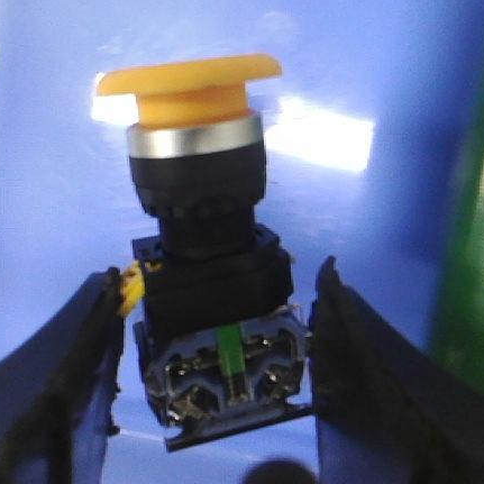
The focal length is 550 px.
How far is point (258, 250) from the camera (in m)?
0.12
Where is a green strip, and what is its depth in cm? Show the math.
Location: (229, 332)
Opposite edges: (227, 325), (233, 373)
Span in the image = √((233 - 227)² + (373 - 325)²) = 48 px
Physical span ≈ 1.1 cm
Distance = focal length · physical span / span in the image = 550 · 1.1 / 48 = 12.6 cm
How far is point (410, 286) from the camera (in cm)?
20.6
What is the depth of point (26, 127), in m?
0.21
